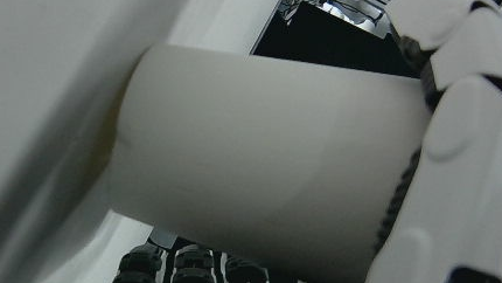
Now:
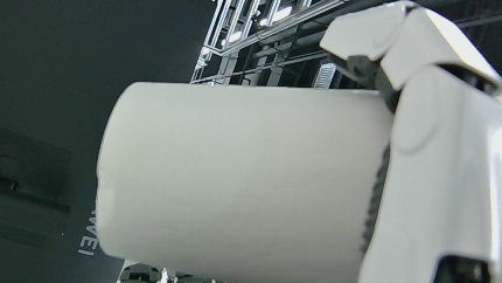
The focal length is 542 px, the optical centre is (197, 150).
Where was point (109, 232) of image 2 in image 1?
moved
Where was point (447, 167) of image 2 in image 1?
moved
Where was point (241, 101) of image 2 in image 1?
moved
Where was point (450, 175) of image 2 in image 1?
moved
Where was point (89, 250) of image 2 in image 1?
out of view
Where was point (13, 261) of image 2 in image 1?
out of view
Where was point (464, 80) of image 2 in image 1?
on the gripper
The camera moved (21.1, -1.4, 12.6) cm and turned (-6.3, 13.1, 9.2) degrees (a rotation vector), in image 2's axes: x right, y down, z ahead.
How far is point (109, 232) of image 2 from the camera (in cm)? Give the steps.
Same point in image 1: it moved, so can't triangulate
Estimated depth ≈ 13.5 cm
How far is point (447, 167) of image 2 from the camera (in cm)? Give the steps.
Same point in image 1: it moved, so can't triangulate
Estimated depth ≈ 8.6 cm
